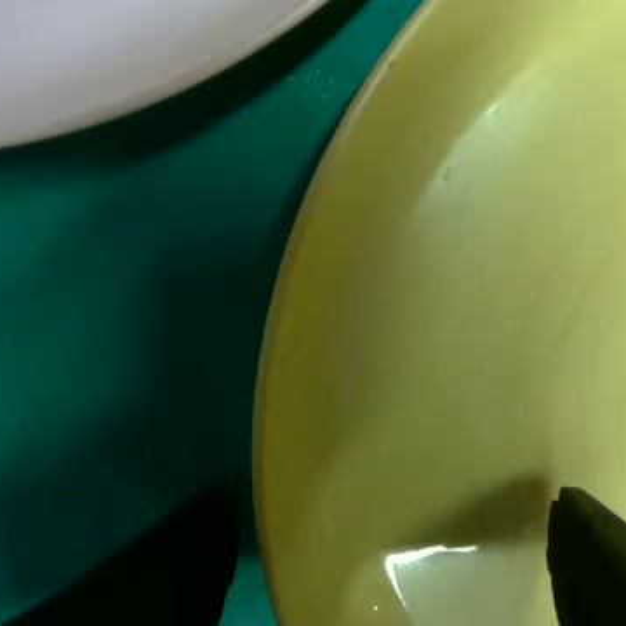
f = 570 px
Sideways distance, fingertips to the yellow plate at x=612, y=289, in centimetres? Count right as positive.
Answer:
3.7
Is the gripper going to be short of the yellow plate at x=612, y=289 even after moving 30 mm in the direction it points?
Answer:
No.
